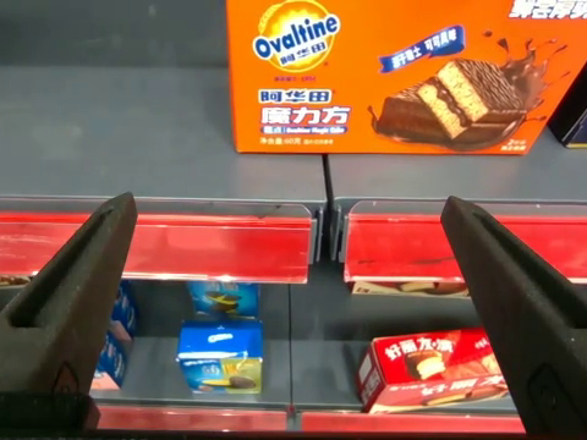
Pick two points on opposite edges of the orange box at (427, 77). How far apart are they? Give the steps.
Actual size: about 16.9 cm
Endpoints: (231, 77), (575, 77)
Size in the image = 575 - 231 = 344 px
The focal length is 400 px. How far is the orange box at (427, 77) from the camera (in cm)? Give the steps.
Distance from the camera = focal length * actual size / size in the image = 400 * 16.9 / 344 = 19.7 cm
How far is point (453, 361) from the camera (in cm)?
45.6
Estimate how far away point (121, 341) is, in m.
0.565
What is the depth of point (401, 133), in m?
0.224
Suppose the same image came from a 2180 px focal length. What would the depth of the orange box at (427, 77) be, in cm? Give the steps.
Distance from the camera = focal length * actual size / size in the image = 2180 * 16.9 / 344 = 107.1 cm
